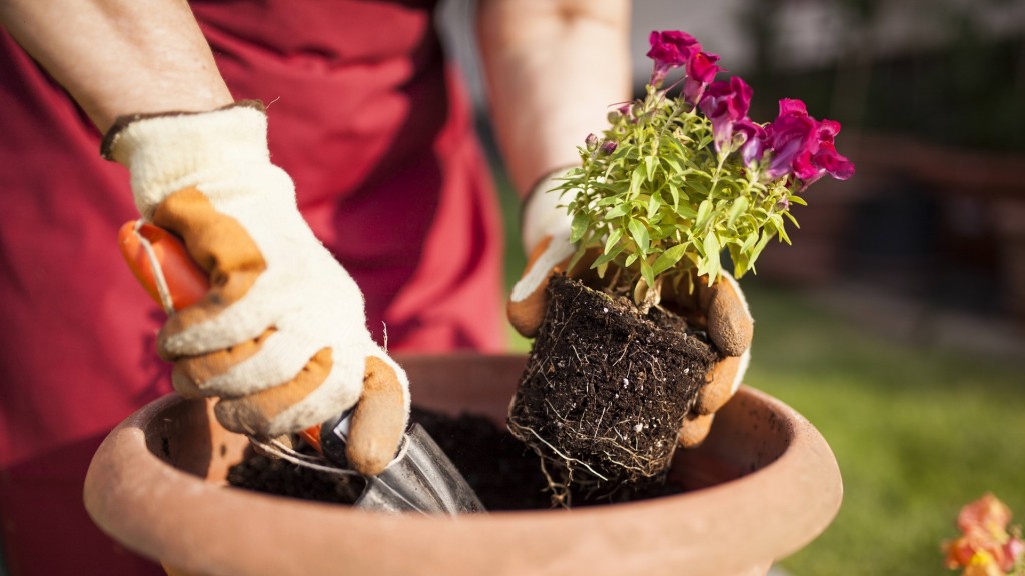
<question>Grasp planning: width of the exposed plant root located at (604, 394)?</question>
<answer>I'd estimate 3.5 inches.</answer>
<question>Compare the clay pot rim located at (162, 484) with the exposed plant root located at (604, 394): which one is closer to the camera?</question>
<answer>The nearer one is the clay pot rim.</answer>
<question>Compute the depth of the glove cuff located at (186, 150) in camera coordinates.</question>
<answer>22.2 inches.</answer>
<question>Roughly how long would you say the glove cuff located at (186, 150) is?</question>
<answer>It's 3.1 inches long.</answer>
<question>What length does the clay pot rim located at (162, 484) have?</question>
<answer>About 12.3 inches, I think.</answer>
